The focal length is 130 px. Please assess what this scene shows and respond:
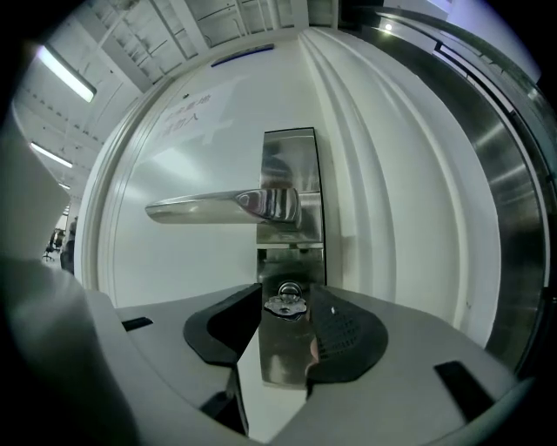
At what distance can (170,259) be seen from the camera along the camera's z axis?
5.90 inches

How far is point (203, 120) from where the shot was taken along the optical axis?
8.10 inches

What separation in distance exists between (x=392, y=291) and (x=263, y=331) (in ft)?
0.392

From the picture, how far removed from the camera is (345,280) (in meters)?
0.099

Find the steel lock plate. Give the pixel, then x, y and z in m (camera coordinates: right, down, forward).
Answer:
[288, 157], at (0.009, -0.073, 0.141)

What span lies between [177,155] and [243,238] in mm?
216

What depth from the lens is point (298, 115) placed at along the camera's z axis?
0.163 metres

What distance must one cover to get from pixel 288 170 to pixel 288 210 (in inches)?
2.96

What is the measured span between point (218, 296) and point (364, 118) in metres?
0.204

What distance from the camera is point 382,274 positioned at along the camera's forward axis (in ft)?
0.262

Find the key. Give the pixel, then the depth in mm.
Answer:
[285,305], 104 mm

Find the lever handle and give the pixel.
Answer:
(218, 206)

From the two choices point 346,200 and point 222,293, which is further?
point 346,200

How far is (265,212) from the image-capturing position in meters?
0.077

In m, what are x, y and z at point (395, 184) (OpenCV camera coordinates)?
(0.092, -0.030, 0.084)

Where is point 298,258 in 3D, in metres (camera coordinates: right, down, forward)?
(0.015, 0.032, 0.110)

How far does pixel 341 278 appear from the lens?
0.336 ft

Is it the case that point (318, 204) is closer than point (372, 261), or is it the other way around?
point (372, 261)

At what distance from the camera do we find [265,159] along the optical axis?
5.77 inches

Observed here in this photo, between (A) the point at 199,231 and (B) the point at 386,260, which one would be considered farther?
(A) the point at 199,231
